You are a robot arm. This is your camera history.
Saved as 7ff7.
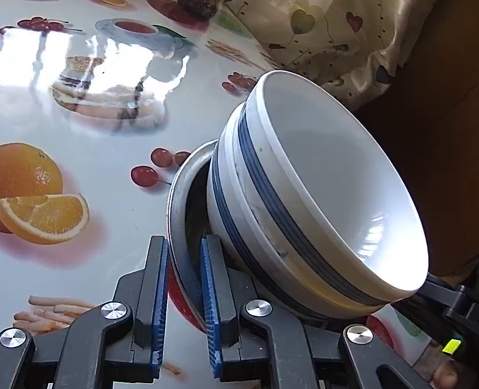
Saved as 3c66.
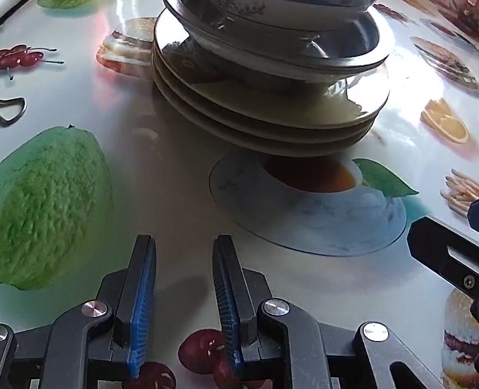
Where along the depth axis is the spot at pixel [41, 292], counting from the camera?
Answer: I'd estimate 11.0 cm.
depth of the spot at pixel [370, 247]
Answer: Looks like 15.2 cm.
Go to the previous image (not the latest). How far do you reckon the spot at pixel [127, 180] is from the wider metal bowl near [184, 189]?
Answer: roughly 10.2 cm
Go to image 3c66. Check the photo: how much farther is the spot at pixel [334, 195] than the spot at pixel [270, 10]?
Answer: 4.3 cm behind.
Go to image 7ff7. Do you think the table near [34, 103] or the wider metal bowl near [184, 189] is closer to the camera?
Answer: Closer: the wider metal bowl
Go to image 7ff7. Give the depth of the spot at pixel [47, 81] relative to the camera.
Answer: 21.5 cm.
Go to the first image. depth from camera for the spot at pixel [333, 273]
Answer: The spot at pixel [333, 273] sits about 9.6 cm away.
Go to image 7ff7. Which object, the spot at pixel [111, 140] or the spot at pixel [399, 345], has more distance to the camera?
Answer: The spot at pixel [399, 345] sits farther back.
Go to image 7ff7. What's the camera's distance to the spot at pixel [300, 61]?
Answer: Looks like 62.2 cm.
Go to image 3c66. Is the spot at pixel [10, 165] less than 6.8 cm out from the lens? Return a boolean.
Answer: False
